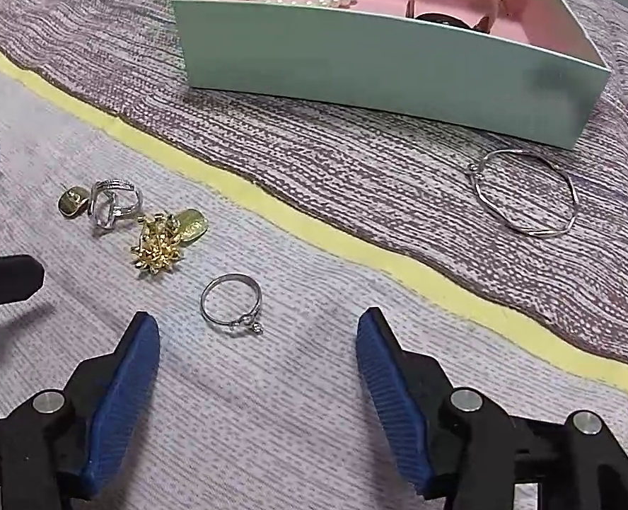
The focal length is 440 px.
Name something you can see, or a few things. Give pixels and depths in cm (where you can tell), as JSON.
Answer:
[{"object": "thin silver ring", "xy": [231, 304]}, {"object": "bar-topped ring", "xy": [113, 205]}, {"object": "gold brooch", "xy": [159, 251], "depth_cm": 13.9}, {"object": "bangle", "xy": [525, 193]}, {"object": "box", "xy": [389, 69], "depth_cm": 17.1}]

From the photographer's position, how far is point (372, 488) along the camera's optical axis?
0.339 ft

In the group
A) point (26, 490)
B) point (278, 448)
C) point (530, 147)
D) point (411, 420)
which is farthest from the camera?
point (530, 147)

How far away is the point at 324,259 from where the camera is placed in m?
0.15

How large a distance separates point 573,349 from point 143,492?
0.462 feet

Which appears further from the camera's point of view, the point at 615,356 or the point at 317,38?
the point at 317,38

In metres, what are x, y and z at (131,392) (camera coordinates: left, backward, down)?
(0.041, -0.090, 0.033)

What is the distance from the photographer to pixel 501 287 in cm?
14.4

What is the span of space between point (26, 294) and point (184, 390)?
5.8 centimetres

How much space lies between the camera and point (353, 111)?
0.627ft

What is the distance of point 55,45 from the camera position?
0.22 metres

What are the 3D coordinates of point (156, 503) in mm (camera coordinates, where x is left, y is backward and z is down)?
(37, -92, 65)

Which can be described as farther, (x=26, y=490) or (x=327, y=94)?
(x=327, y=94)

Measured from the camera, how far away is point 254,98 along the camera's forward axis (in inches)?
7.60

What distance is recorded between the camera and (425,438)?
7.5cm

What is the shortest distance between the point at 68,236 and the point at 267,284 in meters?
0.08

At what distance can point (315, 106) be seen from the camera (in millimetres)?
192

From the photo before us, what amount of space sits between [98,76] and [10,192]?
0.289 ft
